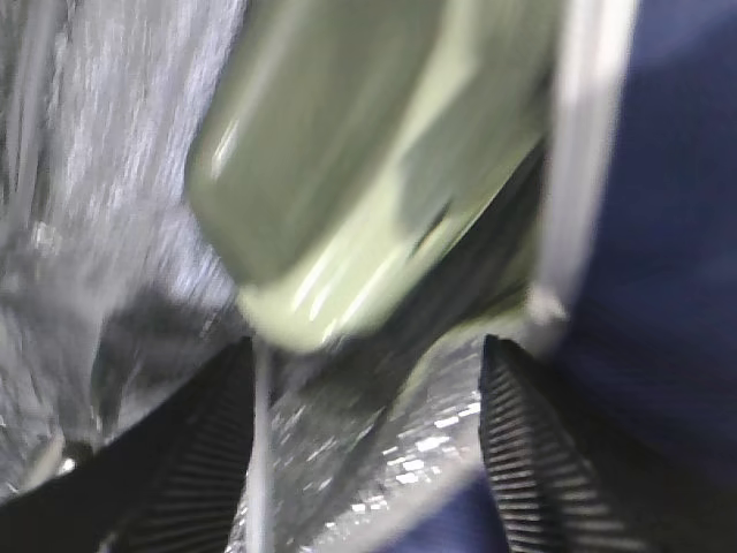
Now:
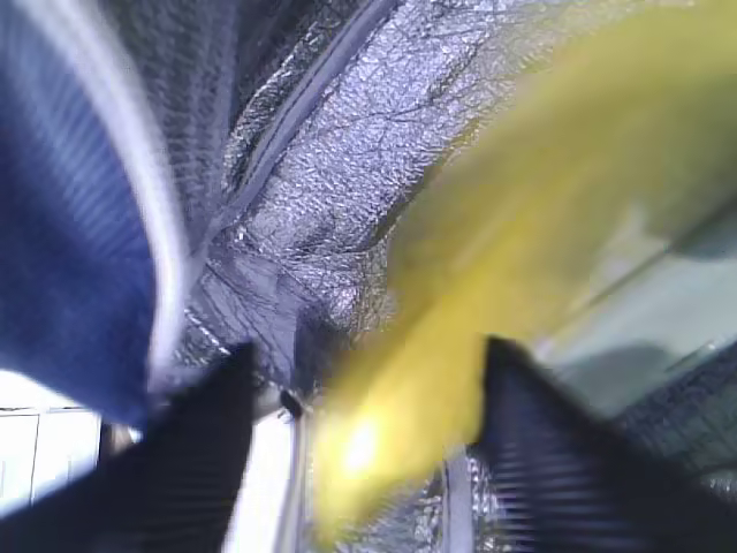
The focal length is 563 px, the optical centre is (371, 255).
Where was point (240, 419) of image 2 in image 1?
on the gripper
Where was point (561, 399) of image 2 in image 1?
on the gripper
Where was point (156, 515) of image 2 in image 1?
on the gripper
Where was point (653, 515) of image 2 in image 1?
on the gripper
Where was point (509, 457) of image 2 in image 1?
on the gripper
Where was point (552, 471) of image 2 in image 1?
on the gripper
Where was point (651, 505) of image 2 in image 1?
on the gripper
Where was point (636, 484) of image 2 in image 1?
on the gripper
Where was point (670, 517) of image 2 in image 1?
on the gripper
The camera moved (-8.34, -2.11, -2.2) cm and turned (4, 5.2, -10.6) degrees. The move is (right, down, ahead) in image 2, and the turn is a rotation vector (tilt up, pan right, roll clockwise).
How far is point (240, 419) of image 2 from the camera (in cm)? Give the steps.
Match in image 1: it moves with the camera, so can't triangulate
Depth by eye ≈ 9.9 cm
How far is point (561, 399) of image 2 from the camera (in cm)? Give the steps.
Match in image 1: it moves with the camera, so can't triangulate
Depth by eye ≈ 9.1 cm
